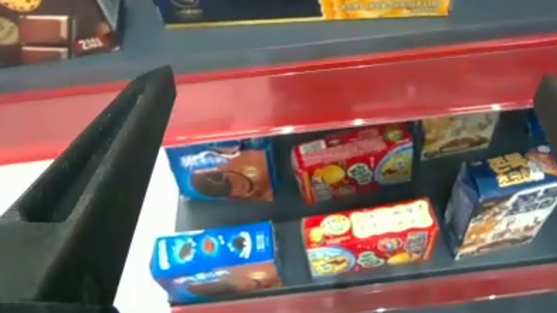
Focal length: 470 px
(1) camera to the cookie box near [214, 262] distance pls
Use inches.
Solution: 19.2
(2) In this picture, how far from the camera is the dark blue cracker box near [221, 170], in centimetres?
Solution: 57.9
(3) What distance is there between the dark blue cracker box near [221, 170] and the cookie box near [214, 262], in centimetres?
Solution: 12.6
